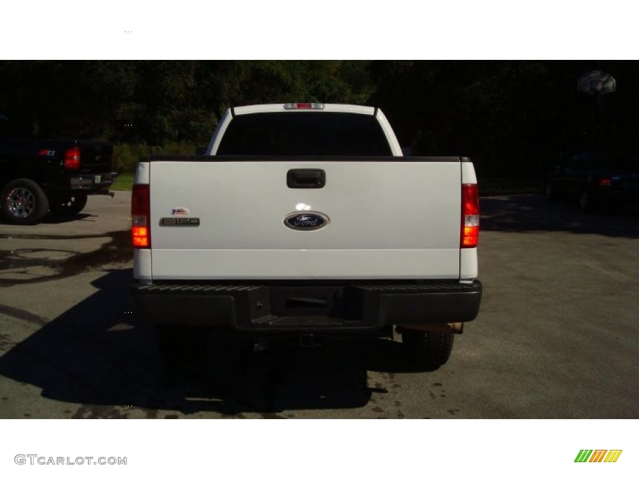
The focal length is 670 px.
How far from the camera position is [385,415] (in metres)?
4.36

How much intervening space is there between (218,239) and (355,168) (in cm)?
93

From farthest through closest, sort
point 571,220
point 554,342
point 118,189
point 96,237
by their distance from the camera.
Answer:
point 118,189
point 571,220
point 96,237
point 554,342

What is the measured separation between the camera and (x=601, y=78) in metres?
22.2

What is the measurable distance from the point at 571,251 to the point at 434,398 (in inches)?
285

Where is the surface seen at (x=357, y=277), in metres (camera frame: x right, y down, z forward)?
(0.23, 0.23, 4.12)

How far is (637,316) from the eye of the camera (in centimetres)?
692

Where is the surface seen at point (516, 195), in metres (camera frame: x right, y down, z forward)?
(6.41, -1.43, 21.97)

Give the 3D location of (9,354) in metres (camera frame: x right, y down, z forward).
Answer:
(-2.54, 0.94, 5.52)

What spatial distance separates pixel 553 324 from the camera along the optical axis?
6.62m

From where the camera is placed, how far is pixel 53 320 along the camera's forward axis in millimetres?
6555

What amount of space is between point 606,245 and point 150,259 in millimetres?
9580

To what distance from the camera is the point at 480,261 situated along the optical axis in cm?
1001

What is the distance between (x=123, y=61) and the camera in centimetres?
2956

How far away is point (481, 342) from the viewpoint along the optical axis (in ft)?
19.7

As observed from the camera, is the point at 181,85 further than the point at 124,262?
Yes

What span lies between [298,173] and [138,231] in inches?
40.4

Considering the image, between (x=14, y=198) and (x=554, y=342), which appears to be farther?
(x=14, y=198)

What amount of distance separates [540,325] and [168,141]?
30.2 metres

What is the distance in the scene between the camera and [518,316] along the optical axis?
22.7ft

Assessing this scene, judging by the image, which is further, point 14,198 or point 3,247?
point 14,198

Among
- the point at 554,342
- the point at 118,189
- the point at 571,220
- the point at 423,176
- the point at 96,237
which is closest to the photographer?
the point at 423,176

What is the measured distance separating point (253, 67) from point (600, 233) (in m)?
26.5
